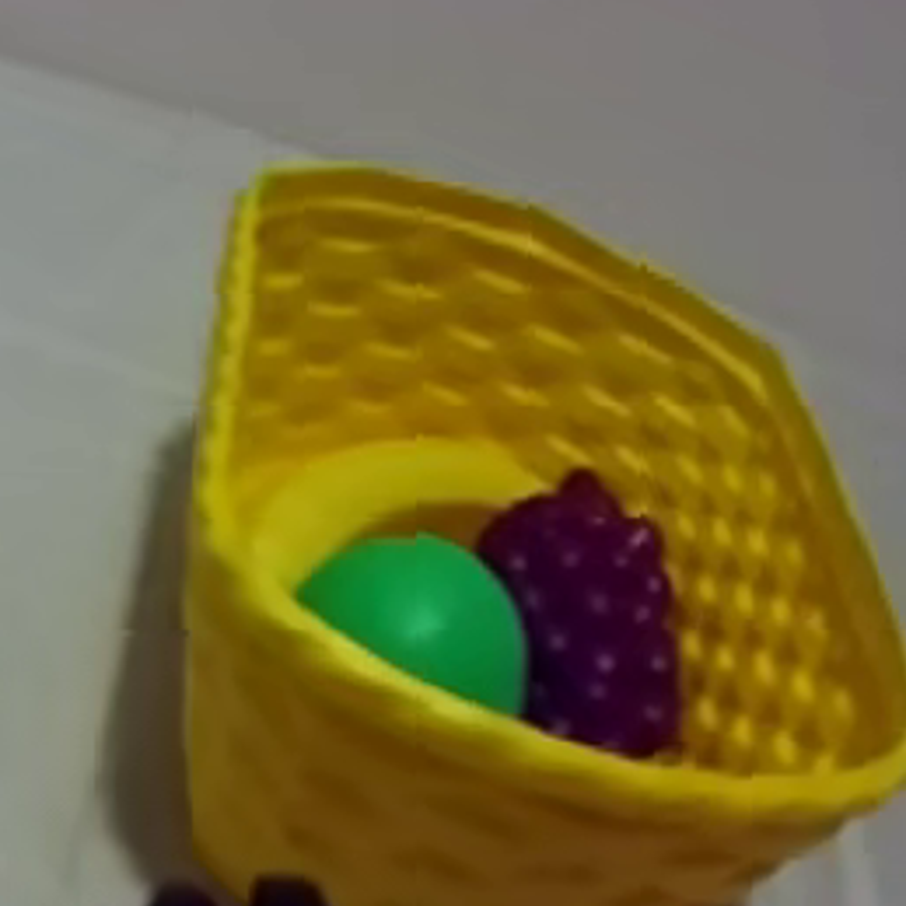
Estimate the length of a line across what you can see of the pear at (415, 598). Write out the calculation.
Actual span ≈ 5.6 cm
Opposite edges: (333, 553), (525, 660)
Span in the image = √((525 − 333)² + (660 − 553)²) = 220 px
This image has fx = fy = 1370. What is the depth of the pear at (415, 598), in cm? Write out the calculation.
Distance = focal length × actual span ÷ span in the image = 1370 × 5.6 ÷ 220 = 34.9 cm
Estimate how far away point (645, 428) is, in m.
0.413
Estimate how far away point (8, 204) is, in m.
0.505
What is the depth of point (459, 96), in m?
0.580
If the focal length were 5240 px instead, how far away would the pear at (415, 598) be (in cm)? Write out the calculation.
Distance = focal length × actual span ÷ span in the image = 5240 × 5.6 ÷ 220 = 133.4 cm
